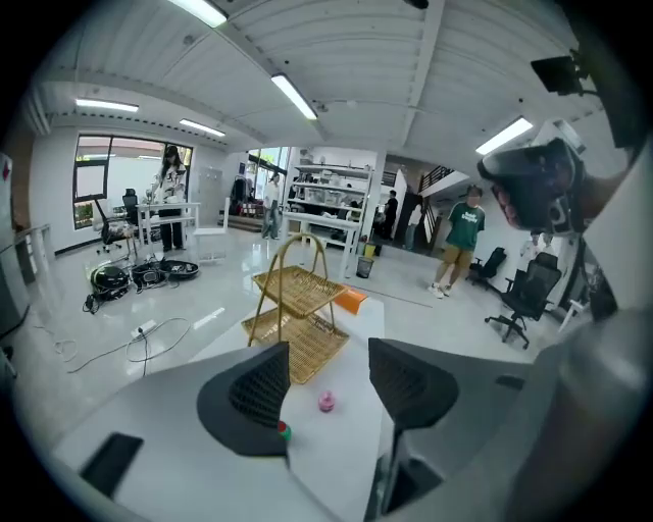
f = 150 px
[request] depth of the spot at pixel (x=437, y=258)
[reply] About 3.5m.
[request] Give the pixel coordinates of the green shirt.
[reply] (x=464, y=240)
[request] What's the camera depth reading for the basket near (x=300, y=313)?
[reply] About 0.3m.
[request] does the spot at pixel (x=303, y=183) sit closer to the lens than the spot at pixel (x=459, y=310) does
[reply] No.
